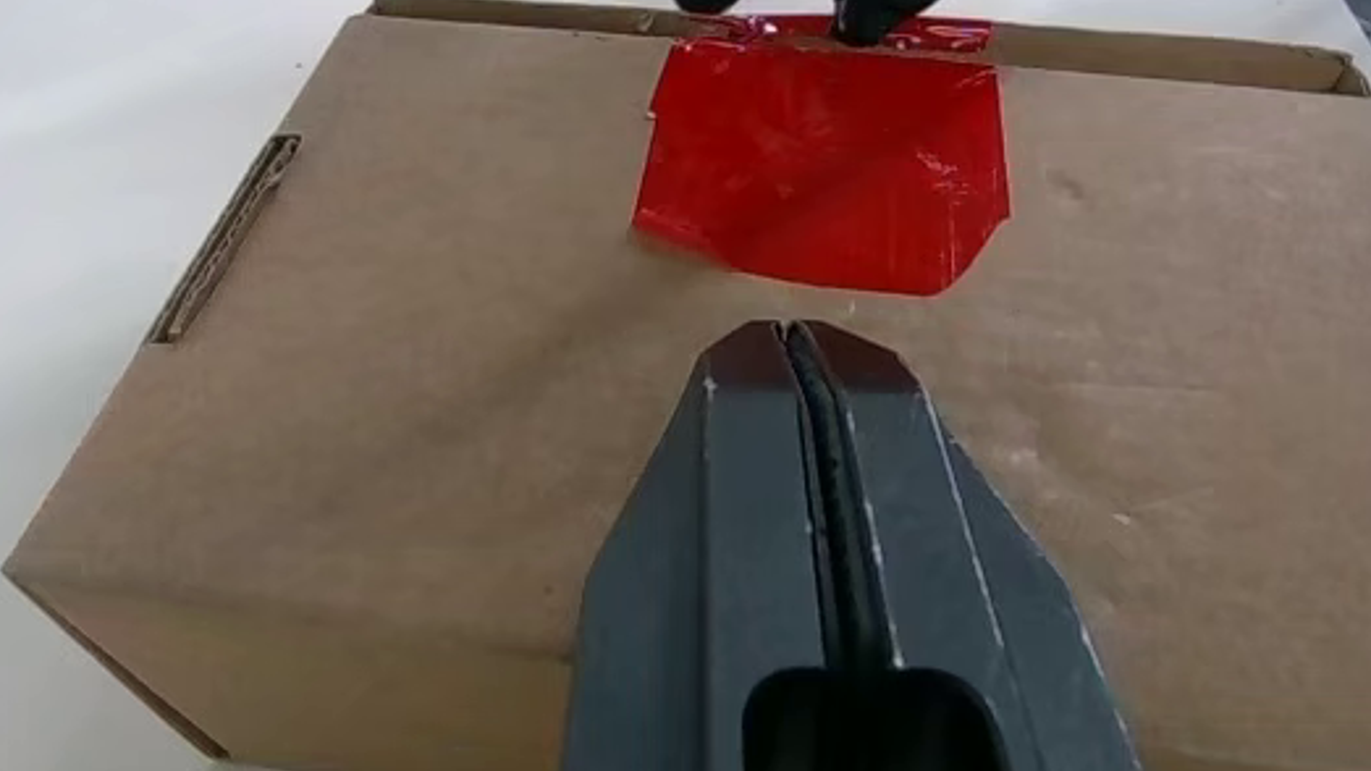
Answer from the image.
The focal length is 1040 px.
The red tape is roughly 4.3 centimeters across.
